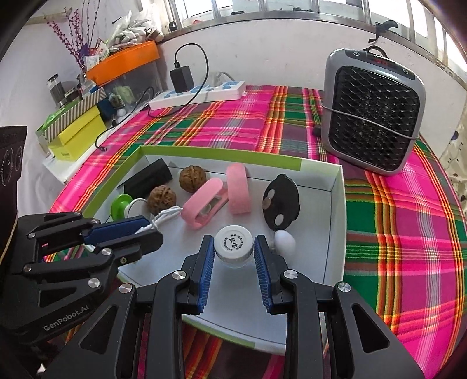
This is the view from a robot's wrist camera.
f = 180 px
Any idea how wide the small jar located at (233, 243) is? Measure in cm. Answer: 2.7 cm.
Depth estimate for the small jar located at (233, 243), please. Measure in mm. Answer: 115 mm.
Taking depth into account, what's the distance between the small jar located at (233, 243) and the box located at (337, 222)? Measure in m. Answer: 0.079 m.
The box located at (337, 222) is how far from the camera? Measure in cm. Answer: 11.8 cm.
